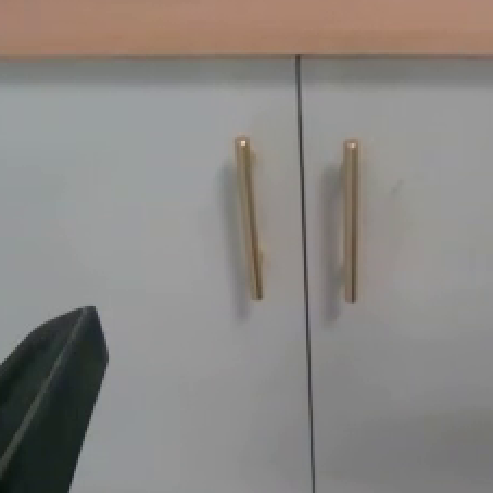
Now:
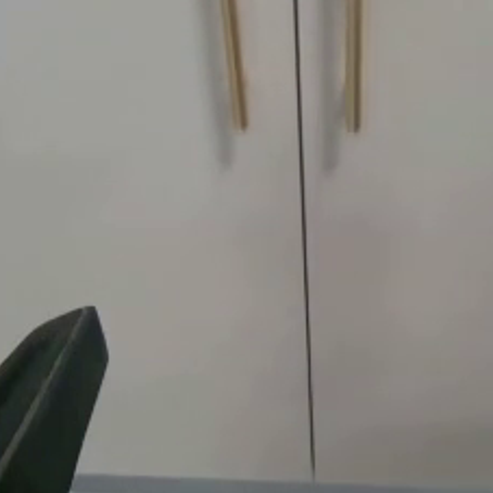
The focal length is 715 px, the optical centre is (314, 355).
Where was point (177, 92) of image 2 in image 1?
[202, 261]
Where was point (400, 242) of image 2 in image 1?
[391, 371]
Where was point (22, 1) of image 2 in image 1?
[76, 195]
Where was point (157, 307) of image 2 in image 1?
[181, 416]
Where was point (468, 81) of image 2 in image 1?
[447, 258]
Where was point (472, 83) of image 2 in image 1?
[450, 259]
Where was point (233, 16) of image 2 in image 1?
[252, 220]
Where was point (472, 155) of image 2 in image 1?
[452, 310]
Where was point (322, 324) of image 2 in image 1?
[324, 432]
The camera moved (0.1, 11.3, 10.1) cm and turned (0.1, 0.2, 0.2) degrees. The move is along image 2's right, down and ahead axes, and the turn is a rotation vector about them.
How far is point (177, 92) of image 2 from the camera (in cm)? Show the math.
Same point in image 1: (202, 261)
Lens distortion: small
With the camera's turn undone = (202, 261) rotated by (-0.1, -0.2, -0.2) degrees = (199, 263)
Shift in y = 263 - 92 = 171 px
Pixels from centre = 263 - 355 = -92 px
Depth = (focal length * move down - pixels from centre * move ahead) / shift = (715 * 11.3 - (-92) * 10.1) / 171 = (8079.5 - (-929.2)) / 171 = 9008.7 / 171 = 52.7 cm
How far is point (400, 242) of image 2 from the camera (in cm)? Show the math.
Same point in image 1: (391, 371)
Lens distortion: small
With the camera's turn undone = (391, 371) rotated by (-0.1, -0.2, -0.2) degrees = (389, 372)
Shift in y = 372 - 242 = 130 px
Pixels from centre = 372 - 355 = 17 px
Depth = (focal length * move down - pixels from centre * move ahead) / shift = (715 * 11.3 - 17 * 10.1) / 130 = (8079.5 - 171.7) / 130 = 7907.8 / 130 = 60.8 cm
